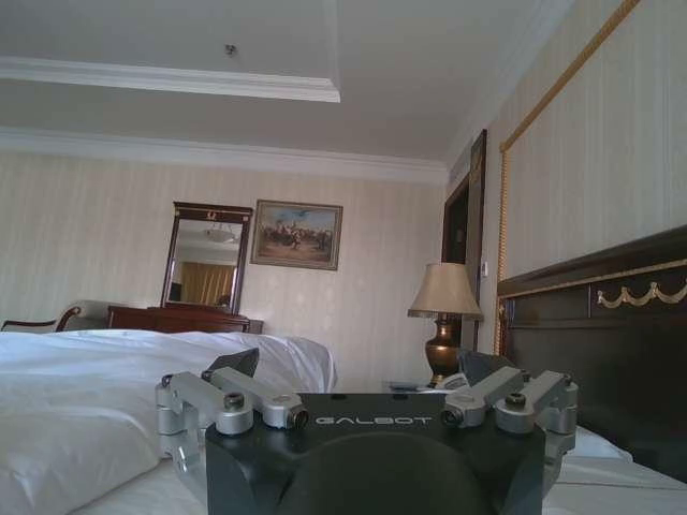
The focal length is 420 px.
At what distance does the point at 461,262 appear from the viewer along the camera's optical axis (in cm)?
357.1

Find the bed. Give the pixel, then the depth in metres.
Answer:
(97,387), 0.834 metres

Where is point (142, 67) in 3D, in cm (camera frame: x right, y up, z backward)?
(-141.4, 138.9, -300.6)

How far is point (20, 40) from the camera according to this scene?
111.14 inches

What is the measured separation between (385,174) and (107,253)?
2678 mm

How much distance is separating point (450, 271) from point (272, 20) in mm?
1789

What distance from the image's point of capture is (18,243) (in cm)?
390.0

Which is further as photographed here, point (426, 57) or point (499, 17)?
point (426, 57)

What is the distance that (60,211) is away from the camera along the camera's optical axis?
3941mm

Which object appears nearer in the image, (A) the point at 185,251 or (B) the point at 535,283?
(B) the point at 535,283

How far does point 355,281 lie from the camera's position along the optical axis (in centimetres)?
377.2

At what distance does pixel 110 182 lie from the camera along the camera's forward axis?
3976mm

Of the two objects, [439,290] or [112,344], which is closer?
[112,344]

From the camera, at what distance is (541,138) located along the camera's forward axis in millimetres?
1847

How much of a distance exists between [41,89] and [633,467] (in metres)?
4.113

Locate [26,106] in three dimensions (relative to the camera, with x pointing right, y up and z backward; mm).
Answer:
(-2643, 1295, -3530)

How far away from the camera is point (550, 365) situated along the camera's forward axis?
4.887 ft

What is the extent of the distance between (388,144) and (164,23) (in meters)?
1.911
